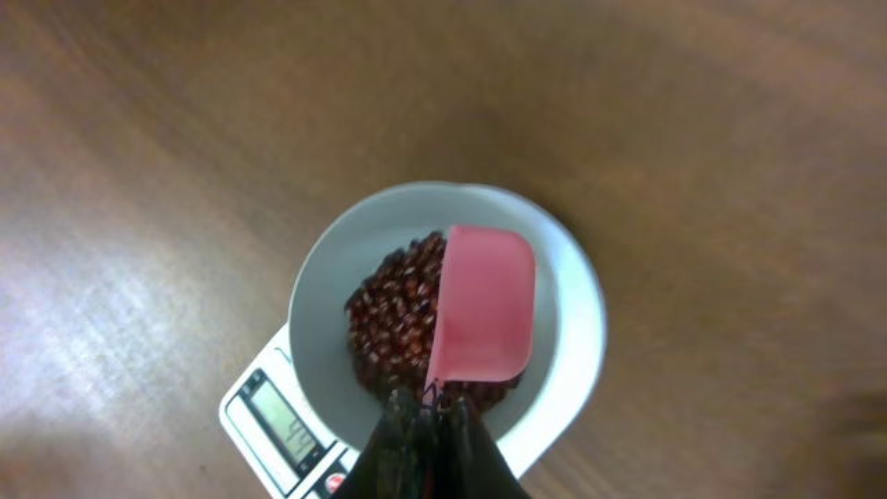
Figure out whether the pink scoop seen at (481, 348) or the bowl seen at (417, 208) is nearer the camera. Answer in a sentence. Of the bowl seen at (417, 208) and the pink scoop seen at (481, 348), the shallower in depth is the pink scoop.
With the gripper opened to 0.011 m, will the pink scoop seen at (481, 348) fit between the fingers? no
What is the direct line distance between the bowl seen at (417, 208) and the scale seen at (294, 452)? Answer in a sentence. The straight-line distance between the bowl seen at (417, 208) and the scale seen at (294, 452) is 0.160 m.
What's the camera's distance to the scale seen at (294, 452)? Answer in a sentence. The scale seen at (294, 452) appears at a camera distance of 0.258 m.
